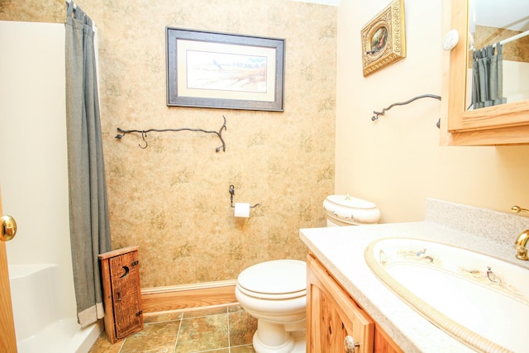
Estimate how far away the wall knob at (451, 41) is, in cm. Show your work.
Opposite edges: (454, 29), (447, 51)
True size ≈ 6.4 cm
Apparent size = sqrt((454 - 447)^2 + (51 - 29)^2) = 23 px
Focal length ≈ 220 px
Distance from the camera = focal length * true size / apparent size = 220 * 6.4 / 23 = 61.2 cm
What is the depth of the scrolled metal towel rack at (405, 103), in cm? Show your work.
Opposite edges: (372, 112), (440, 119)
True size ≈ 34.2 cm
Apparent size = sqrt((440 - 372)^2 + (119 - 112)^2) = 68 px
Distance from the camera = focal length * true size / apparent size = 220 * 34.2 / 68 = 110.6 cm
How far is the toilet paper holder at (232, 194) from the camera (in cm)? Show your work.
Opposite edges: (229, 185), (259, 205)
True size ≈ 27.3 cm
Apparent size = sqrt((259 - 229)^2 + (205 - 185)^2) = 36 px
Distance from the camera = focal length * true size / apparent size = 220 * 27.3 / 36 = 166.8 cm
